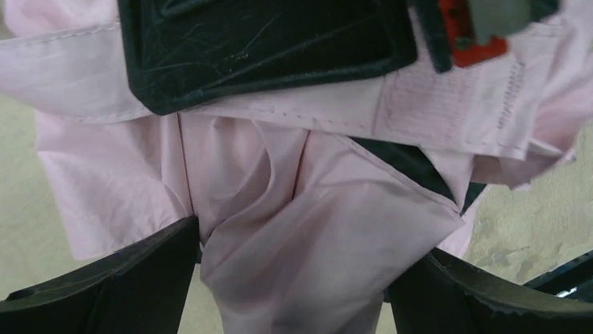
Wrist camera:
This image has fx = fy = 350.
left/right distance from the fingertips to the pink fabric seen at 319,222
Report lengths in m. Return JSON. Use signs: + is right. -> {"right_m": 0.011}
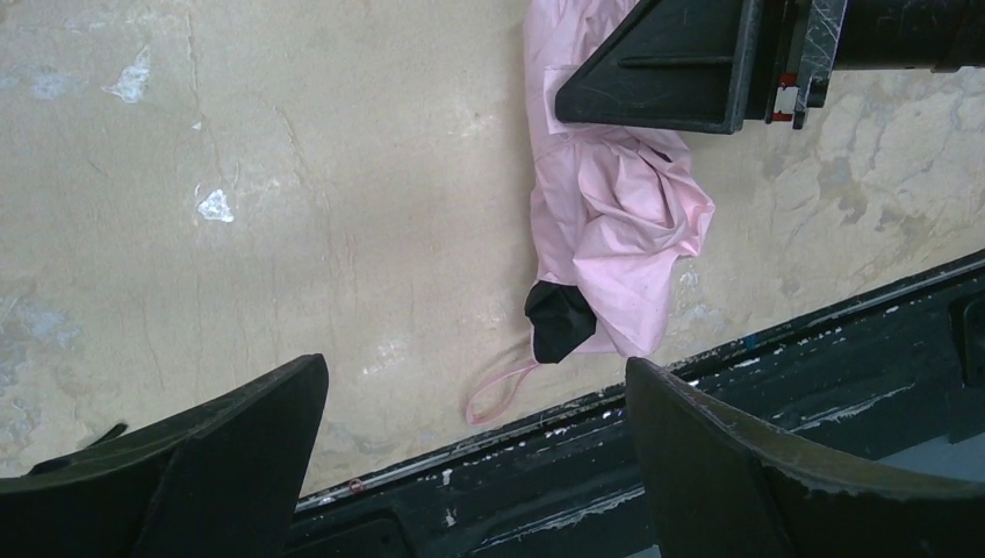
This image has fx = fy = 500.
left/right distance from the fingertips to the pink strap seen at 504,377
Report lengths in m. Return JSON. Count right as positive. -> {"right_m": 0.011}
